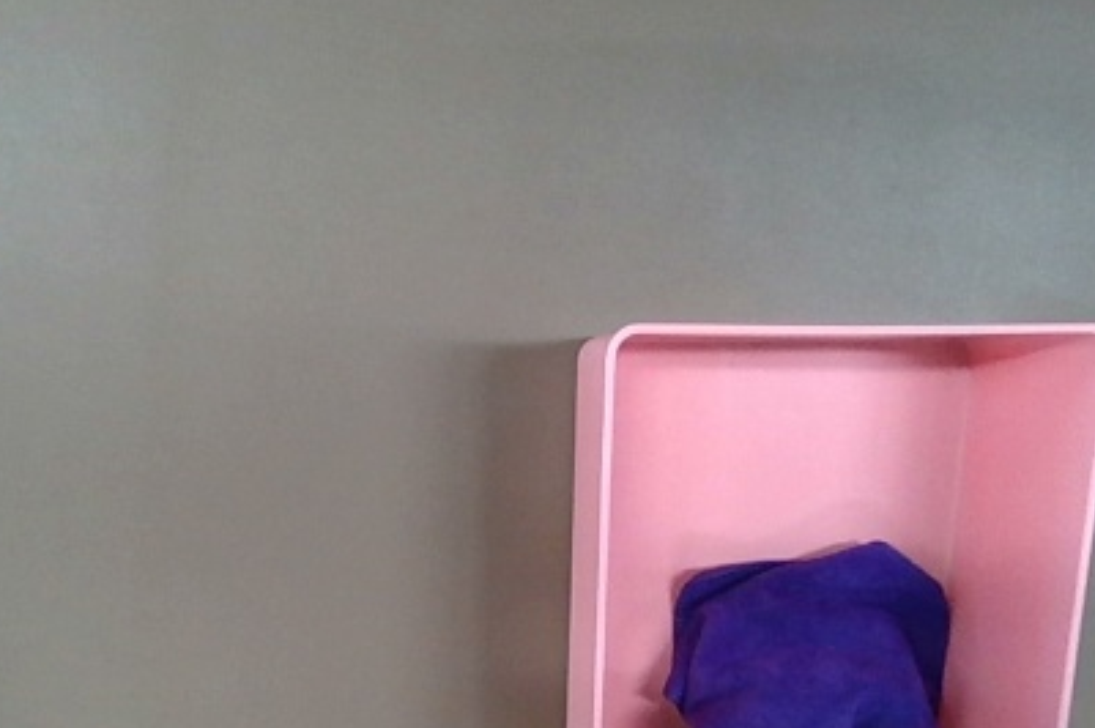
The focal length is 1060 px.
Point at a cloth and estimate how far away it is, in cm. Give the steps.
Location: (808, 663)
Endpoints: (676, 664), (934, 724)
Span in pixels = √((934 - 676)² + (724 - 664)²) = 265 px
True span ≈ 14.6 cm
Distance = focal length · true span / span in pixels = 1060 · 14.6 / 265 = 58.4 cm
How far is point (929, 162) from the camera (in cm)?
56.4
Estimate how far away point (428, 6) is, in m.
0.53
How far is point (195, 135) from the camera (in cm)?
53.9
